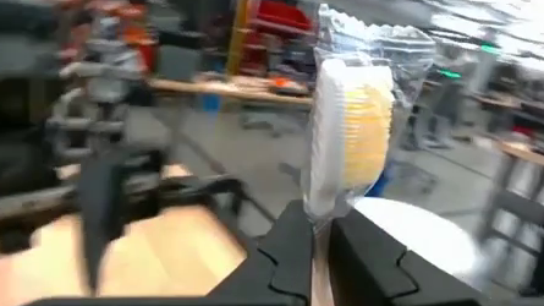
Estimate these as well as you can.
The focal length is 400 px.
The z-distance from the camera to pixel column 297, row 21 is 5120 millimeters.
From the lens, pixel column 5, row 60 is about 209 millimeters away.
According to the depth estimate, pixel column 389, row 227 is 285 millimeters from the camera.
